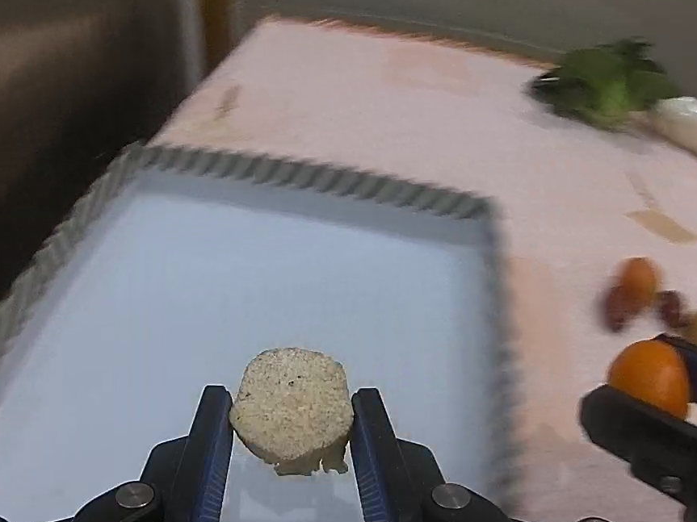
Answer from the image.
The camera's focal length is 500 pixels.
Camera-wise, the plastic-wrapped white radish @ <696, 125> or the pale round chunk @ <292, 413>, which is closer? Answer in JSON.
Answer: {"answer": "pale round chunk"}
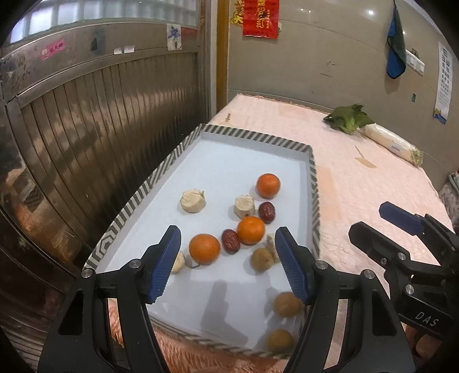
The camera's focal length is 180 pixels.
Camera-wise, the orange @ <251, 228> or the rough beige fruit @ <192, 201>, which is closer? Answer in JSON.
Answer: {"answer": "orange"}
